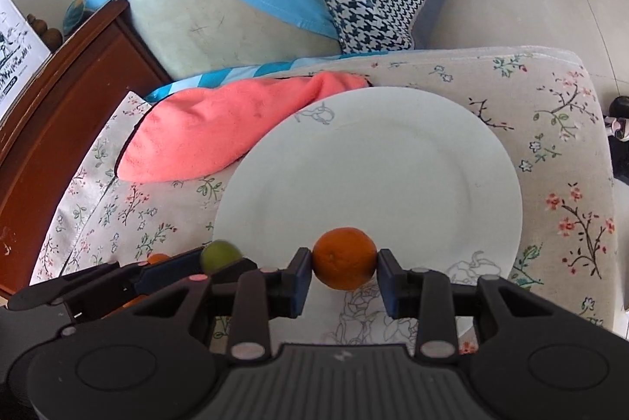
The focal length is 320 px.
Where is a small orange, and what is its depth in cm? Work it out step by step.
Location: (345, 253)
Edge pixels: (344, 228), (344, 290)
Span in the image = 290 - 228 = 62 px
Real span ~ 2.8 cm
Depth = focal length * real span / span in the image = 320 * 2.8 / 62 = 14.5 cm
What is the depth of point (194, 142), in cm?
28.7
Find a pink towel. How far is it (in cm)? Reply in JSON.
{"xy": [196, 131], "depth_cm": 29.3}
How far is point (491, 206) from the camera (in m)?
0.173
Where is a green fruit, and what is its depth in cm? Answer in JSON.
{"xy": [220, 253], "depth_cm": 18.5}
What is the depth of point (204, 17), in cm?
35.0
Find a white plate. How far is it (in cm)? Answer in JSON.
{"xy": [400, 165], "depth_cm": 21.9}
